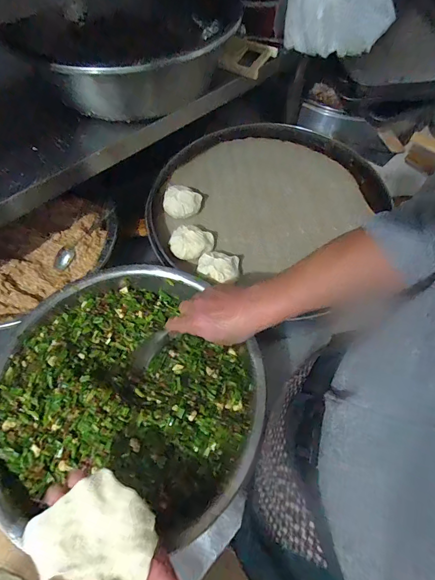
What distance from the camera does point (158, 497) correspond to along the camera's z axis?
46.8 centimetres

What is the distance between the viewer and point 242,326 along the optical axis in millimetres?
458

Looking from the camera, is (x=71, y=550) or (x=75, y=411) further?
(x=75, y=411)

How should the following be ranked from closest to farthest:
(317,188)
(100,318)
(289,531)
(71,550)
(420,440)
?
(420,440) → (71,550) → (289,531) → (100,318) → (317,188)

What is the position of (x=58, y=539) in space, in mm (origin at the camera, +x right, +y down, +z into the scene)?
(-151, 232, 348)

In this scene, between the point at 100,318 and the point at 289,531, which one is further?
the point at 100,318

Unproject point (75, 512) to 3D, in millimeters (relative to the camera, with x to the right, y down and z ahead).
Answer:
(-140, 214, 357)

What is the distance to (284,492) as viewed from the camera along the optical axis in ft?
1.273

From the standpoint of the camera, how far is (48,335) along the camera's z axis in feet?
1.837

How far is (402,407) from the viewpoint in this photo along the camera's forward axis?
0.274 m

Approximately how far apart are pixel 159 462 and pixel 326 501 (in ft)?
0.768

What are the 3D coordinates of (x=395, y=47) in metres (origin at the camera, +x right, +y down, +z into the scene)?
(0.467, -0.638, 0.822)

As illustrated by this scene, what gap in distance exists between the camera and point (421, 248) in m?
0.351

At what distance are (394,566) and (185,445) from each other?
288 mm

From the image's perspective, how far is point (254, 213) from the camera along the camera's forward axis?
2.437ft

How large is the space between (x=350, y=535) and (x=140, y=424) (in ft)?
0.938

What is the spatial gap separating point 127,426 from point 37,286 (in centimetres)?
32.8

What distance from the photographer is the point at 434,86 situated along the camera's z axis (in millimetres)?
749

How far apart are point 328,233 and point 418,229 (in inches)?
14.56

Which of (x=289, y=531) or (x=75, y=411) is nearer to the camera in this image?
(x=289, y=531)

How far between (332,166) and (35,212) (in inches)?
26.76

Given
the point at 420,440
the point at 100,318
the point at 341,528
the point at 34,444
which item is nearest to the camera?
the point at 420,440

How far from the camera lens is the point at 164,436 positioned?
469mm
